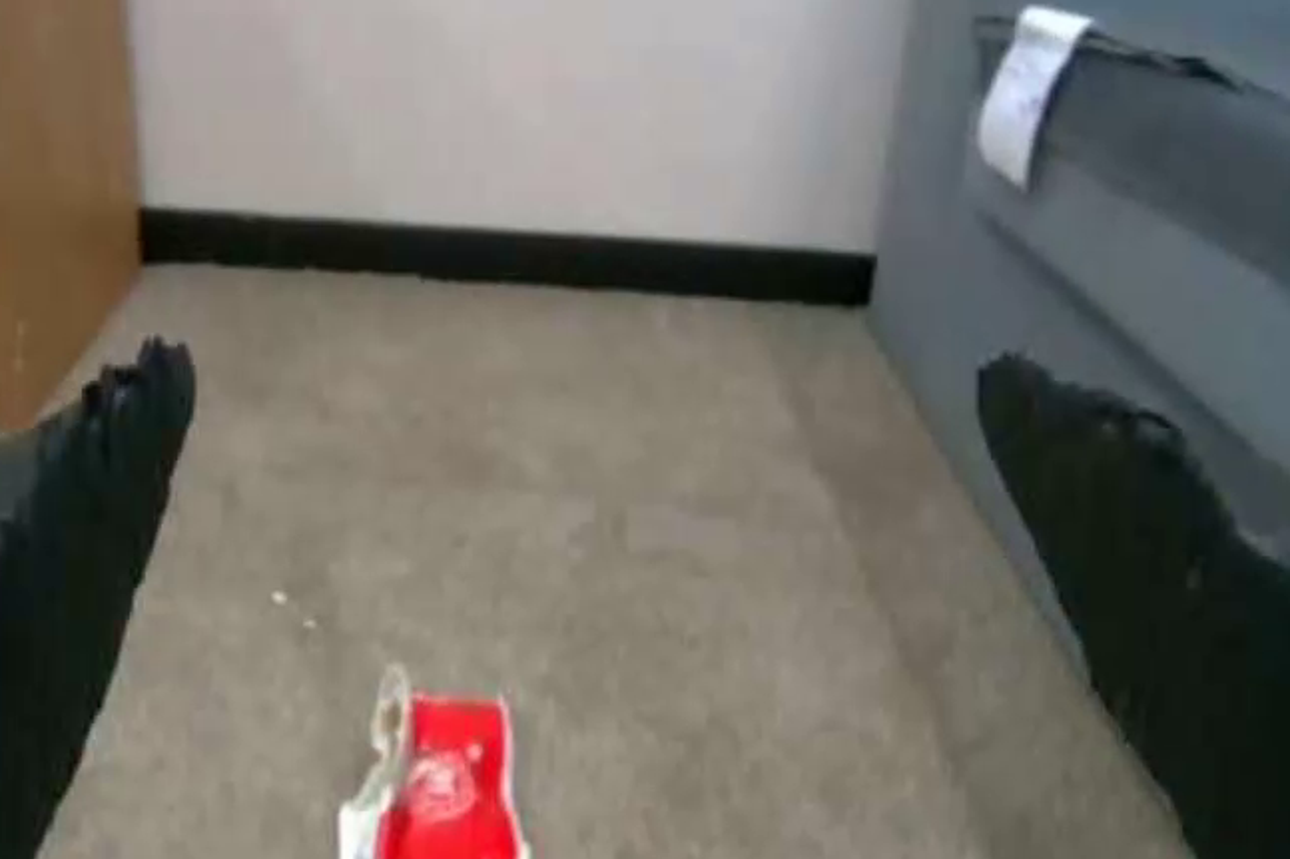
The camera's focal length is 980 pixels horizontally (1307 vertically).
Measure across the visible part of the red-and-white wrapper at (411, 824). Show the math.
True span ≈ 9.7 cm
Opposite edges: (339, 823), (519, 827)
Apparent span = √((519 - 339)² + (827 - 823)²) = 180 px
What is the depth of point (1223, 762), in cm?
8.8
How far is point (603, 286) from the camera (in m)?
1.110
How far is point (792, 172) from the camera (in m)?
1.073
